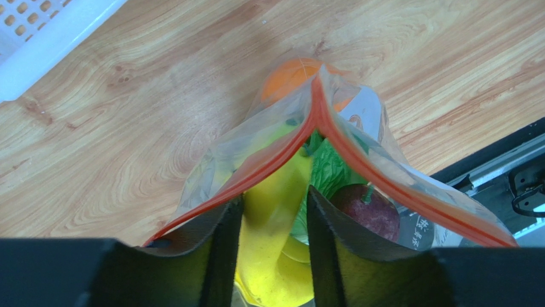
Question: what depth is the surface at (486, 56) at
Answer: 30.3 cm

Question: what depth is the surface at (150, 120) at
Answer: 28.4 cm

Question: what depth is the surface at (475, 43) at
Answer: 29.6 cm

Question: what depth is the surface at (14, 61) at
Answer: 16.0 cm

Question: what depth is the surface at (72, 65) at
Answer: 25.7 cm

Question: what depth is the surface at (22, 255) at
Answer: 3.2 cm

